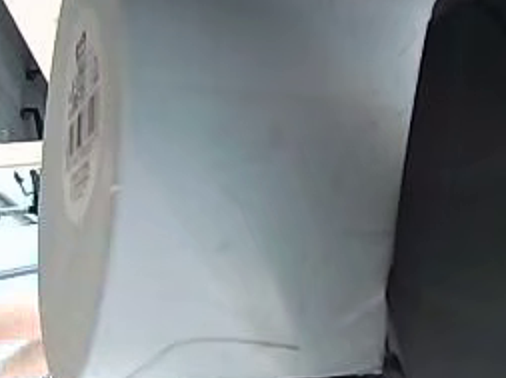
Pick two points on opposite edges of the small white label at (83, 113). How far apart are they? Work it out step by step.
Actual size ≈ 2.8 cm
Edges: (80, 219), (87, 11)
Size in pixels = √((87 − 80)² + (219 − 11)²) = 208 px
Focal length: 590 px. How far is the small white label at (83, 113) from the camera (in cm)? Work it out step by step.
Depth = focal length × actual size / size in pixels = 590 × 2.8 / 208 = 7.9 cm
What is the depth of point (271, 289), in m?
0.07
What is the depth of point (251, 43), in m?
0.07
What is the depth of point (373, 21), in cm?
8.0
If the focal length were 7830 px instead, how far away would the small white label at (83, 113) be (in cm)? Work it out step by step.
Depth = focal length × actual size / size in pixels = 7830 × 2.8 / 208 = 105.4 cm
